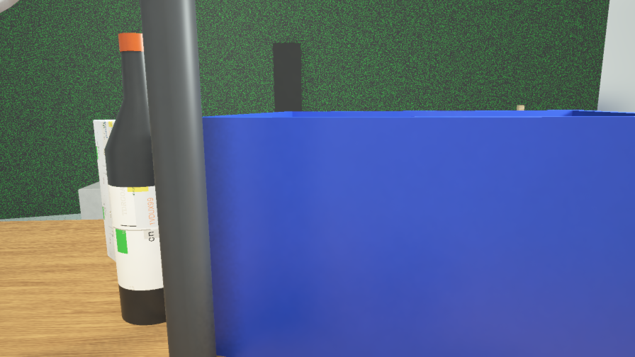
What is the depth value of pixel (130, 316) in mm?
432 mm

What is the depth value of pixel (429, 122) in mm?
295 mm

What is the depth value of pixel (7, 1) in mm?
204 mm

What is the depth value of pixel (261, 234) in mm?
344 mm

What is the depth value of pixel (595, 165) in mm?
274 mm

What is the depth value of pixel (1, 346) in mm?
395 mm

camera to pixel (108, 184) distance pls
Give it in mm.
417 mm

